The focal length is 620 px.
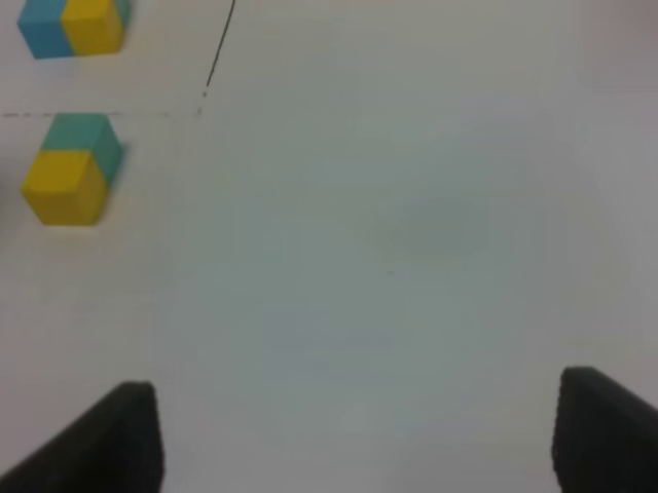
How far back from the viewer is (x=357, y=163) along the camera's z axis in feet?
1.548

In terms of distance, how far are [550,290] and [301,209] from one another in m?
0.177

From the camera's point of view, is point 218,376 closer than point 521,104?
Yes

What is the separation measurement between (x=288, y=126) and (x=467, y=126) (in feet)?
0.466

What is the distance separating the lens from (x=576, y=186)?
44.4cm

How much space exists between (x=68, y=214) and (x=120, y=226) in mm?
36

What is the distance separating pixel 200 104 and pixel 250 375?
0.258 meters

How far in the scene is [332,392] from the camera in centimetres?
36.2

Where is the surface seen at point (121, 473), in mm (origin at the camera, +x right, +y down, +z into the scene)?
(-33, 36, 100)

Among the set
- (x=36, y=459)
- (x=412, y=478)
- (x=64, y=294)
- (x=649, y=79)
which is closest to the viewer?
(x=36, y=459)

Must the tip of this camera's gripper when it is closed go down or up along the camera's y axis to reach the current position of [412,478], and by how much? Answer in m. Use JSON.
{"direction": "down", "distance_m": 0.090}

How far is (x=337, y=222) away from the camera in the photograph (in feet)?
1.439

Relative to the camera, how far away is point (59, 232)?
450mm

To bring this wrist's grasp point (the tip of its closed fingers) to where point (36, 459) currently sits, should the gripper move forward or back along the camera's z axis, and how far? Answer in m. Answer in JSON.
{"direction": "back", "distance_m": 0.031}

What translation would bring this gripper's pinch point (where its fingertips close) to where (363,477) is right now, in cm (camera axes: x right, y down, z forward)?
(1.5, 9.0, 21.3)

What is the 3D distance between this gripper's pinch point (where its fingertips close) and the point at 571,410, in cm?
4.0

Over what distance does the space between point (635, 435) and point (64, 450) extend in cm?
8.3

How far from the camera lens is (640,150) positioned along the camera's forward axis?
46.0 centimetres

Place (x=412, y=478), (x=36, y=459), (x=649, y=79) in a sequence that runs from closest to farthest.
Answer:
(x=36, y=459) < (x=412, y=478) < (x=649, y=79)

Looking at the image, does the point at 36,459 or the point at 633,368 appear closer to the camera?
the point at 36,459

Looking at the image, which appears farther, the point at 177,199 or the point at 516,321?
the point at 177,199

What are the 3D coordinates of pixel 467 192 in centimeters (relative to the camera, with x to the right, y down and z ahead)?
(10.1, -4.2, 44.7)

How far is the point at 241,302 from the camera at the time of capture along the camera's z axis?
1.324ft

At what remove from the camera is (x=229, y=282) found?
1.357 ft

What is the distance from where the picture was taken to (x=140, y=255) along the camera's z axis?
432mm

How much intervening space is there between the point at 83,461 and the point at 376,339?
300mm

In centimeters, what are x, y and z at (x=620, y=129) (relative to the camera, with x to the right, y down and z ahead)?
(22.3, -9.2, 47.5)
